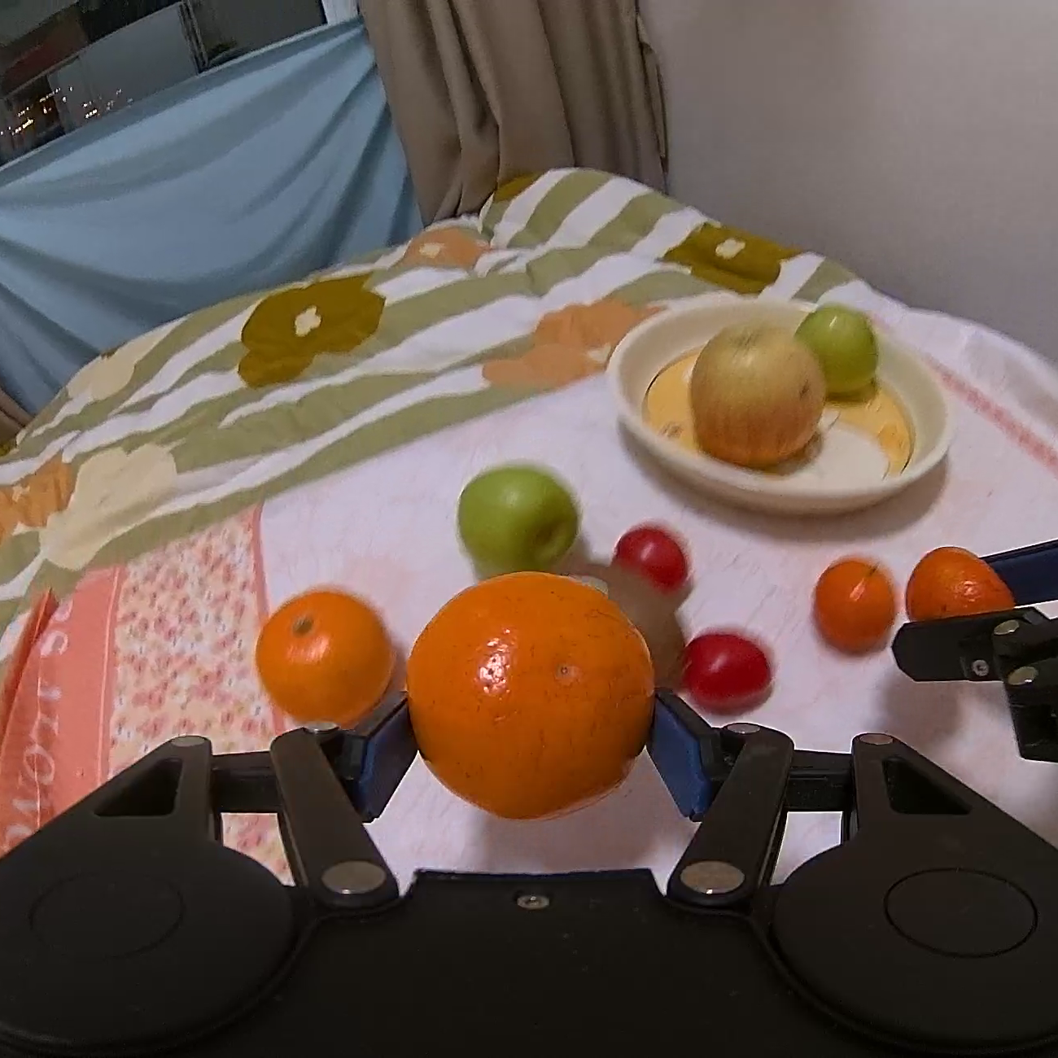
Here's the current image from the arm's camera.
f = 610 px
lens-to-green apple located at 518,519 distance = 25.1 centimeters
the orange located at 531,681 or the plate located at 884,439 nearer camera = the orange
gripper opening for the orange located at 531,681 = 5.7 centimeters
